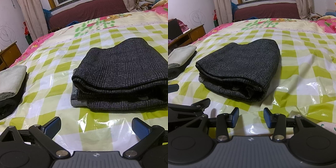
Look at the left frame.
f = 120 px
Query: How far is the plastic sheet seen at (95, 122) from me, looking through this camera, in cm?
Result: Close to 18.8 cm.
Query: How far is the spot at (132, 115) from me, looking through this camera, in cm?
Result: Close to 17.3 cm.
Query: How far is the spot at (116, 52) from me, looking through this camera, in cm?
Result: Close to 29.1 cm.
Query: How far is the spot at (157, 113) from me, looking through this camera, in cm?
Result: Close to 16.2 cm.
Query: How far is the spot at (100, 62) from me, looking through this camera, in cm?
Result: Close to 26.2 cm.
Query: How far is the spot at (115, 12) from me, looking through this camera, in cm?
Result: Close to 179.7 cm.
